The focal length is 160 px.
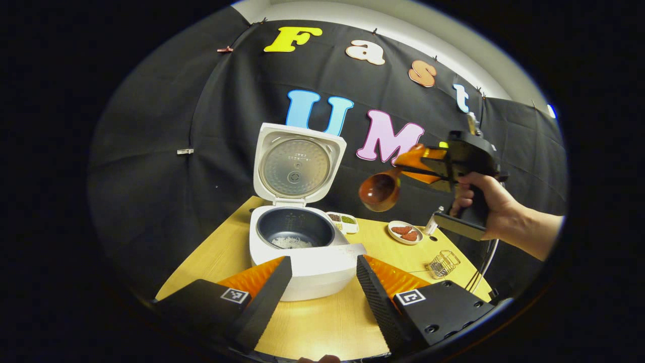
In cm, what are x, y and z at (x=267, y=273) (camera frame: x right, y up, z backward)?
(-4.5, -8.3, -10.9)

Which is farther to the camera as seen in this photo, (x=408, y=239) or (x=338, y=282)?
(x=408, y=239)

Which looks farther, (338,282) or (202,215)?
(202,215)

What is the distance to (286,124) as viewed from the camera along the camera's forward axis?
2.336 feet

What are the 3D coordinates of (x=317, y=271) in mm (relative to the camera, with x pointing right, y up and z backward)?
(-7, -163, -231)

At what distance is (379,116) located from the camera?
2.365ft

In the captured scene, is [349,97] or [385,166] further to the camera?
[385,166]

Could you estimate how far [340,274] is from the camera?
25.4 cm

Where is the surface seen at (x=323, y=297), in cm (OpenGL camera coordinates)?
(0.6, -32.6, -31.6)

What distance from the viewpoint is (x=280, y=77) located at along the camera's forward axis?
623 mm

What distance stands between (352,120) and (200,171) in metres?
0.885

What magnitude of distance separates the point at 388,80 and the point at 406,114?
240 millimetres

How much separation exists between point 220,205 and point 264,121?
0.592m

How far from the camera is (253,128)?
27.69 inches

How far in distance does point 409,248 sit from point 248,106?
1084 millimetres

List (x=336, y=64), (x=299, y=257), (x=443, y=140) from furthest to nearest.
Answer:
1. (x=443, y=140)
2. (x=336, y=64)
3. (x=299, y=257)

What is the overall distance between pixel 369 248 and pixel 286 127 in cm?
55.7

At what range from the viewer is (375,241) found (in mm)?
624

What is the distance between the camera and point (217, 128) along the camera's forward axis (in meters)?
0.675

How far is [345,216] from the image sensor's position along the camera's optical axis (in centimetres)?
78.3

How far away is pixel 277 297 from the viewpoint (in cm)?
9.3

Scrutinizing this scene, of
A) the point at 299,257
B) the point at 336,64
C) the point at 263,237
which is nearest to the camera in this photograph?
the point at 299,257

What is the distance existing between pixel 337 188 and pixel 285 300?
25.80 inches
